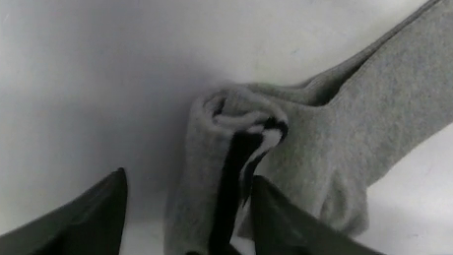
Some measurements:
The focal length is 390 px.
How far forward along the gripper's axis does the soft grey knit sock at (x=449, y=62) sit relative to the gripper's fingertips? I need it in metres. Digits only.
0.073
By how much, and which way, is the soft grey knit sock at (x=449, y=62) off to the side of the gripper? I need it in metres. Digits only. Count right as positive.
0.130
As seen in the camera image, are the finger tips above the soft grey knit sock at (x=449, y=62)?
no
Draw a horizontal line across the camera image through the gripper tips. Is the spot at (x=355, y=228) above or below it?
below
